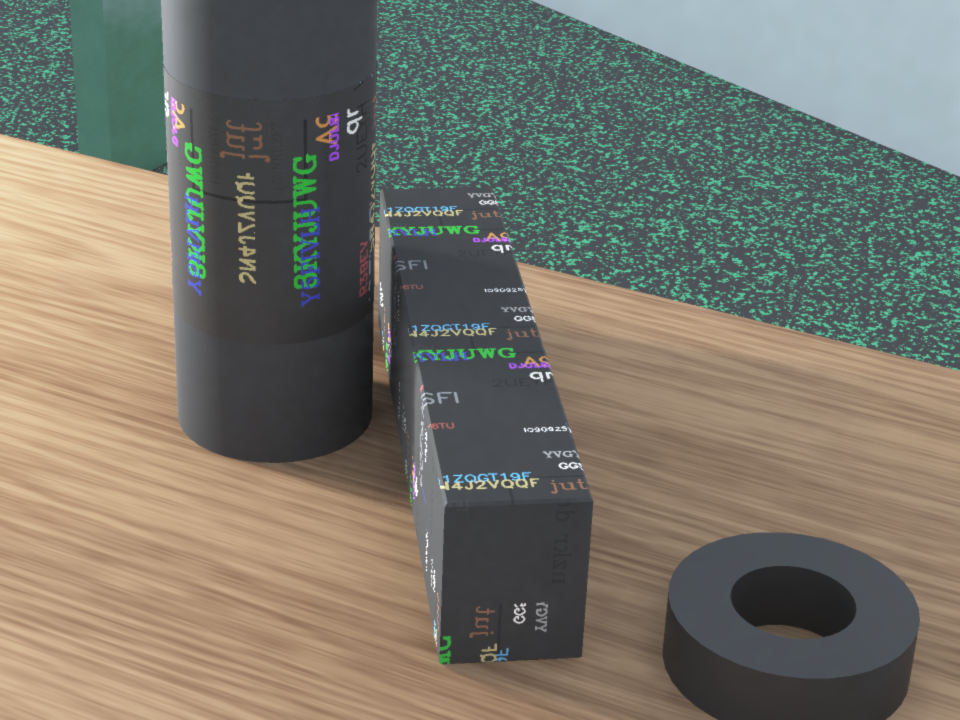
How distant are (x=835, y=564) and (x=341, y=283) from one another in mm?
162

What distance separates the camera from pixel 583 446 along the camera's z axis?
624 millimetres

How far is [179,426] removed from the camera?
62.6 cm

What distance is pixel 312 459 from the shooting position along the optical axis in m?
0.612

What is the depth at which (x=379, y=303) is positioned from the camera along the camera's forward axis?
2.239ft

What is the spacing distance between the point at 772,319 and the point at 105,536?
298.2cm

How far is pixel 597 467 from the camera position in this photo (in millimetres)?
614

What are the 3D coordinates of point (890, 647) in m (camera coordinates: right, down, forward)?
(0.102, 0.071, 0.508)

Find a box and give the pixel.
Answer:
(481, 433)

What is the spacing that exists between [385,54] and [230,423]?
4.006 meters

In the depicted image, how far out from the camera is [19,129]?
4100 millimetres

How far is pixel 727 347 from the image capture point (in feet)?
2.242

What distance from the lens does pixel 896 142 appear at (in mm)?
4160

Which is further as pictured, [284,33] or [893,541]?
[893,541]

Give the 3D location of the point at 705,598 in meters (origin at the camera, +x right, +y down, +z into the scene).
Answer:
(0.058, 0.061, 0.523)

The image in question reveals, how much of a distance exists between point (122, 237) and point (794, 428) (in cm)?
25.8

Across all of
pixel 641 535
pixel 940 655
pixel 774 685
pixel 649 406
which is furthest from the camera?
pixel 649 406

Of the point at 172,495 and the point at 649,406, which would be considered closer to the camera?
the point at 172,495
